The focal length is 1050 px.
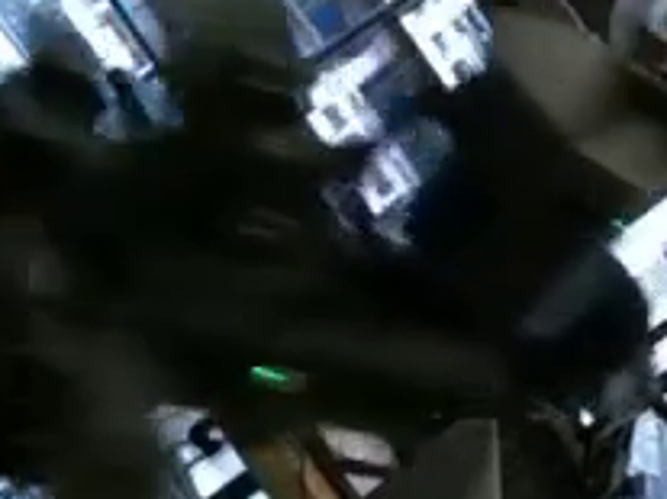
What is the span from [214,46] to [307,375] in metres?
0.085

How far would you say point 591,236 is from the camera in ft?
0.821

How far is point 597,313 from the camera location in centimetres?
28.6

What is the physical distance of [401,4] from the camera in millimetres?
4735

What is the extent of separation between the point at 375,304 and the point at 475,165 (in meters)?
0.046

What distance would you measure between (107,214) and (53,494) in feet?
0.239

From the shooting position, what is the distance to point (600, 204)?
0.242 m

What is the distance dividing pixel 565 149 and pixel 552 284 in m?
0.041

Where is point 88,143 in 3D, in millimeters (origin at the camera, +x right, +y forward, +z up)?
(-58, 276, 26)

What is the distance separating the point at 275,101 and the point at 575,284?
0.090 metres

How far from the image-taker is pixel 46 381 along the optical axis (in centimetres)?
22.3

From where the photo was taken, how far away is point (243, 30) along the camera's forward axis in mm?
242

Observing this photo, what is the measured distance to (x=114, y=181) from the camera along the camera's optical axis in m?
0.263

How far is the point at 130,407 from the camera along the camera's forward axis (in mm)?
213

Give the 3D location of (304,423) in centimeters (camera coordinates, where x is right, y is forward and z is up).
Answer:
(-0.6, 28.0, -4.6)

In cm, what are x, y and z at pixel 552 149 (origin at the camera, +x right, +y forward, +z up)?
(5.1, 23.8, 2.3)

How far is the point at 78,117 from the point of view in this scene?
28.8 cm
